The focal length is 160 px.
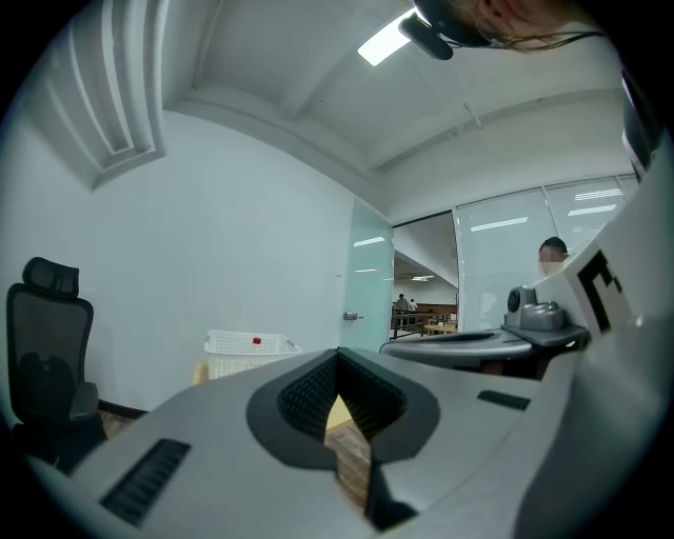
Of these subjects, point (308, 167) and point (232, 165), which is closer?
point (232, 165)

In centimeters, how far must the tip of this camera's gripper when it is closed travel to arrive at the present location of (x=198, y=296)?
121.7

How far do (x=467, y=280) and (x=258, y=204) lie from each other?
7.224 feet

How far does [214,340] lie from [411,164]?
3.12 metres

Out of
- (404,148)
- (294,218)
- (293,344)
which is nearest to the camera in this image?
(293,344)

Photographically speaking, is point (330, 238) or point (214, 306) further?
point (330, 238)

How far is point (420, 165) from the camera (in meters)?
2.05

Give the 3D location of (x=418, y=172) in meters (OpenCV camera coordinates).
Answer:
(1.262, -1.519, 2.077)

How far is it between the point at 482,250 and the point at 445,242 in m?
3.31

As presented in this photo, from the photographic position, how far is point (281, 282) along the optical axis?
1274 millimetres

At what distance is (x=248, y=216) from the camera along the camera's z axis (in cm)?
111.9

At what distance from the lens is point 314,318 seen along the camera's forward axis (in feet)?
4.75

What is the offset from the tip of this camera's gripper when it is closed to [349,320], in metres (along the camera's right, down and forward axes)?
(0.121, 0.481, 1.523)

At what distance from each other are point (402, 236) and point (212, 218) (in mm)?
2988

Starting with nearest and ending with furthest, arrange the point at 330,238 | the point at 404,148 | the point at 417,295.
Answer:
1. the point at 330,238
2. the point at 404,148
3. the point at 417,295

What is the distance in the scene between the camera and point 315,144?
1.72 m

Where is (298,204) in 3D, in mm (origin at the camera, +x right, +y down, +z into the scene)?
(-360, -616, 1413)

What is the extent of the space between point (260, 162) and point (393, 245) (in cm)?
197.6

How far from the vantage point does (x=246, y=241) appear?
1112mm

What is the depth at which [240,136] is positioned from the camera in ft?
3.42

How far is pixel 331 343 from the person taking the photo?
61.03 inches

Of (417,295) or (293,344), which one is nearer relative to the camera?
(293,344)

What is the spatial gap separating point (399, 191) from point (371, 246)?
3.831ft

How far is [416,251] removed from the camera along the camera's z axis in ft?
11.00

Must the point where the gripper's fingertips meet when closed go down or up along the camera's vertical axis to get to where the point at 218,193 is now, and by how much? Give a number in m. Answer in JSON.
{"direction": "up", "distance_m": 0.633}

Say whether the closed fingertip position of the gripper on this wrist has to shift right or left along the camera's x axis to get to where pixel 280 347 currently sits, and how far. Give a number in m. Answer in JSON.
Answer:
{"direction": "left", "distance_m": 0.291}

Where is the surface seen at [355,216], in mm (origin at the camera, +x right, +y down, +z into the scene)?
(223, -648, 1851)
